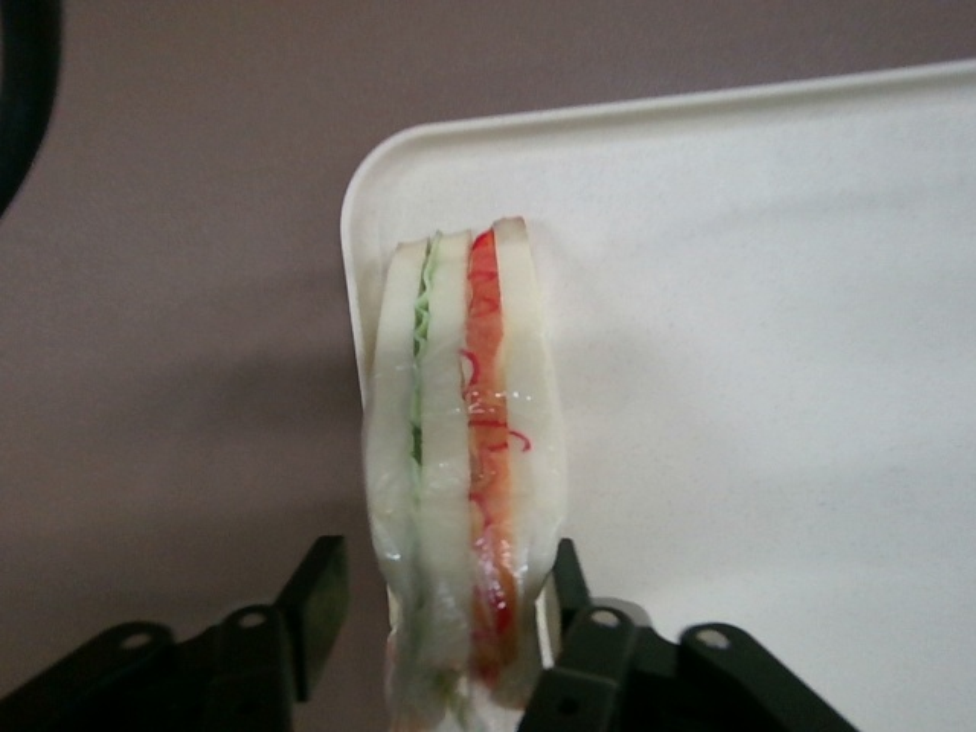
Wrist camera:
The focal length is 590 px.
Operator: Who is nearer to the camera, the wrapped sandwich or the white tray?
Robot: wrapped sandwich
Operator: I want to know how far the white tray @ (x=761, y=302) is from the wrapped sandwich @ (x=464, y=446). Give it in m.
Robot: 0.124
